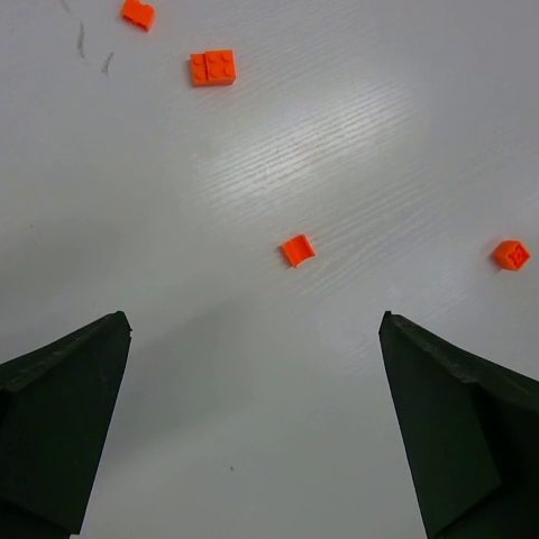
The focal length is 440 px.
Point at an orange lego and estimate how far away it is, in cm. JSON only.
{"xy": [511, 255], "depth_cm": 31.1}
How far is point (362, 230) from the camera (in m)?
0.293
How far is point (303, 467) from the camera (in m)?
0.302
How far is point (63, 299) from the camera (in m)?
0.253
